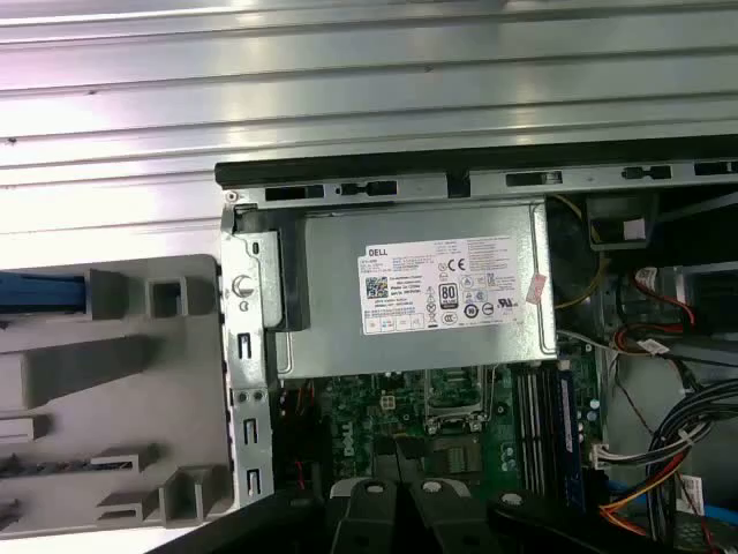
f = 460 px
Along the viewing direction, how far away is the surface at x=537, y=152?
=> 21.1 centimetres
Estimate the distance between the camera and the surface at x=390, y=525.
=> 9.1 centimetres
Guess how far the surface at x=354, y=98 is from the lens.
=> 38.5 centimetres
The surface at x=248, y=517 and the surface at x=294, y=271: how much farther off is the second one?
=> 11.6 centimetres
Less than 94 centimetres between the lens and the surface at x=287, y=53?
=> Yes
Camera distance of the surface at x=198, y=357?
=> 36.7 centimetres
